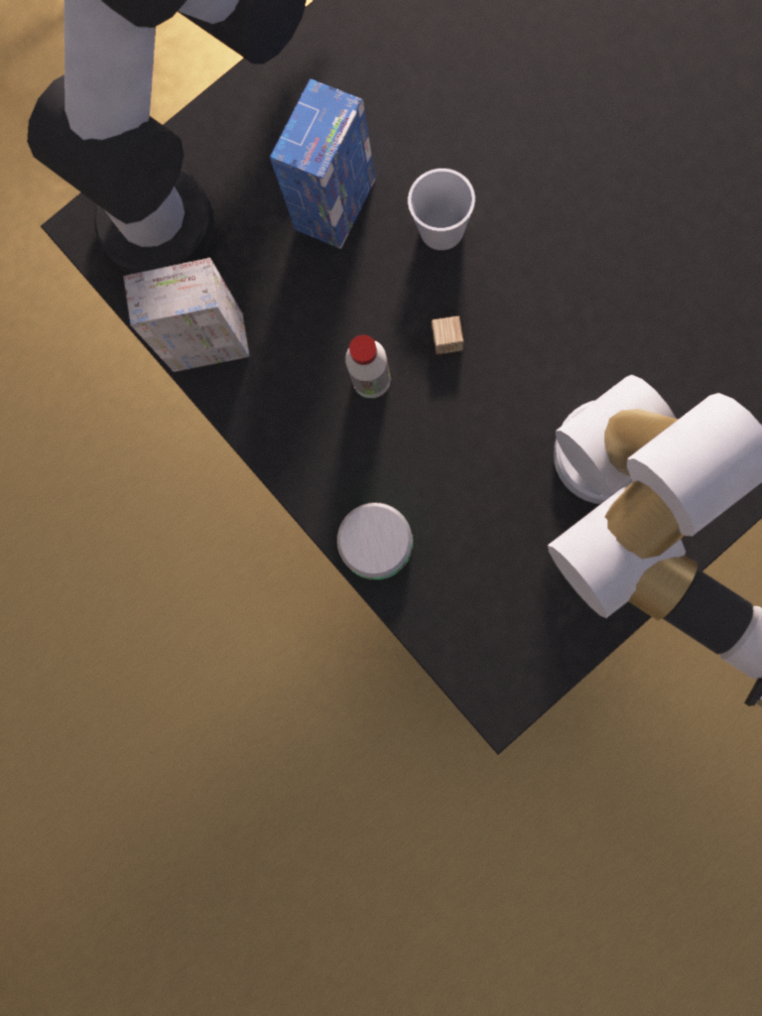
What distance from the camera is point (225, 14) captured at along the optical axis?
3.347ft

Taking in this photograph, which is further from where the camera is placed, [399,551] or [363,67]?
[363,67]

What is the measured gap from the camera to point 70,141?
996 mm

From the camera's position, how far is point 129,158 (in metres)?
0.985

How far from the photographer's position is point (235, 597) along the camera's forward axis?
202.4cm

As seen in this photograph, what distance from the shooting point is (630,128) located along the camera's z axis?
1.207 metres

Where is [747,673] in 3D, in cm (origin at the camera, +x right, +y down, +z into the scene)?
(35.2, 15.9, 94.3)

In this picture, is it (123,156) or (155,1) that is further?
(123,156)

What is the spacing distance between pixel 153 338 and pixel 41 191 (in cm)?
134.3

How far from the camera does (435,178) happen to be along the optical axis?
1143 millimetres

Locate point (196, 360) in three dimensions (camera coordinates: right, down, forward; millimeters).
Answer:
(-220, -176, 1173)

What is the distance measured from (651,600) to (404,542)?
29.2 centimetres

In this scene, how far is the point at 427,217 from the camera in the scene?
3.944 feet

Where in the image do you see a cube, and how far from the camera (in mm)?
(447, 334), 1146 mm

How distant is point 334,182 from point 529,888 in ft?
4.595

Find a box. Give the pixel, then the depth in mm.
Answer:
[324, 163], 1038 mm

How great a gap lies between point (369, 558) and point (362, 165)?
458 mm

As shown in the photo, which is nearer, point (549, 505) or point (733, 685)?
point (549, 505)

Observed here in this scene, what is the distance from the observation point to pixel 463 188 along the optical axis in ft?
3.743
